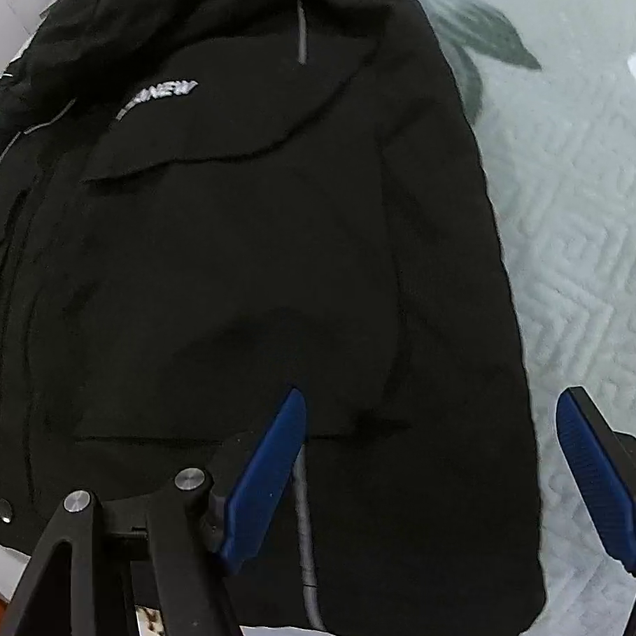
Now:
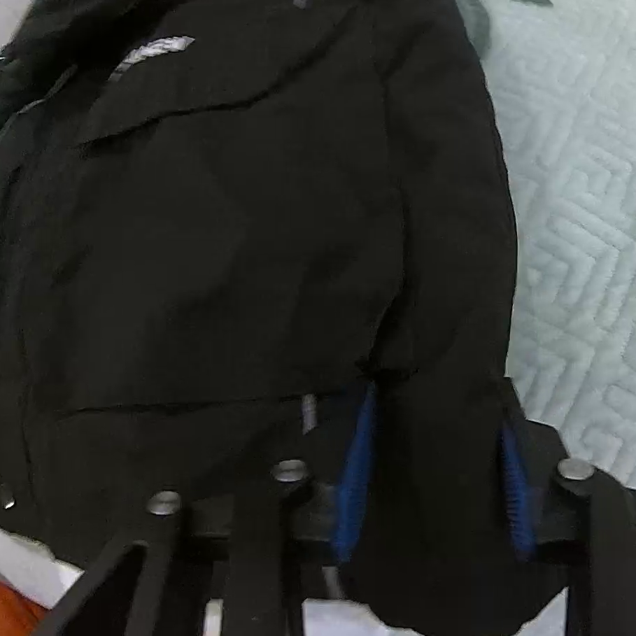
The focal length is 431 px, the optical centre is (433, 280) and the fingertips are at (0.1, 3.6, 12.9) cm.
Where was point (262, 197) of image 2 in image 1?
[265, 253]
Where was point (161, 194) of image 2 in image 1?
[169, 241]
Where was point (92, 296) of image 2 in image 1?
[102, 330]
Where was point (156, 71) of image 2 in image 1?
[163, 114]
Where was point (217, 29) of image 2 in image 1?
[223, 77]
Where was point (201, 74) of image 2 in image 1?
[206, 123]
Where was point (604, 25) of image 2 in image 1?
[591, 91]
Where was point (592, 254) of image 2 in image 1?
[565, 316]
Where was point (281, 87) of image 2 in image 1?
[284, 144]
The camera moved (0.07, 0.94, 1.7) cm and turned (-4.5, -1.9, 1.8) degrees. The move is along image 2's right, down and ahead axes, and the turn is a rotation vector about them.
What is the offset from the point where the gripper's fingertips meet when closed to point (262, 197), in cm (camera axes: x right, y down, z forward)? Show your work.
Same point in image 1: (265, 253)
Lens distortion: too large to triangulate
Depth ~ 15.6 cm
Right of the camera ~ -6.7 cm
Down from the camera ~ -3.2 cm
From the fingertips = (right, down, depth) - fingertips = (-6.7, -3.2, 15.6) - (0.1, 3.6, 12.9) = (-6.8, -6.8, 2.7) cm
Between the fingers? no
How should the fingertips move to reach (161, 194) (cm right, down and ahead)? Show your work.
Same point in image 1: (169, 241)
Lens distortion: too large to triangulate
Depth ~ 16.2 cm
Right of the camera ~ -12.2 cm
Down from the camera ~ -3.8 cm
From the fingertips = (right, down, depth) - fingertips = (-12.2, -3.8, 16.2) - (0.1, 3.6, 12.9) = (-12.3, -7.4, 3.3) cm
Between the fingers? no
